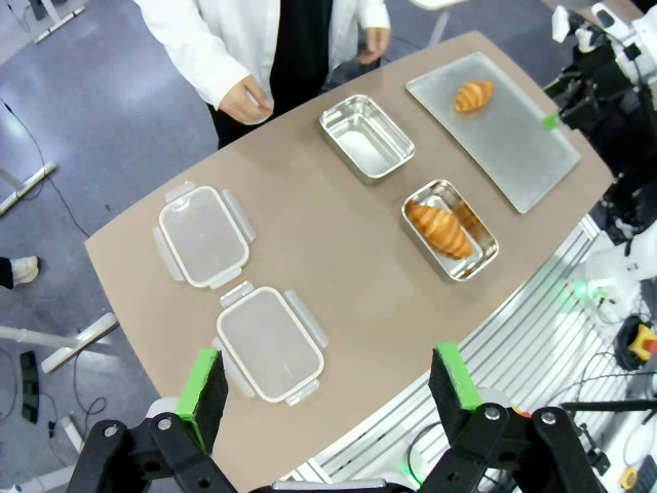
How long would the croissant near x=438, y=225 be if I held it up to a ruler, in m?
0.134
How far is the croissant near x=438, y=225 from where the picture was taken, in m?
0.675
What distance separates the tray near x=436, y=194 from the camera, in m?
0.723
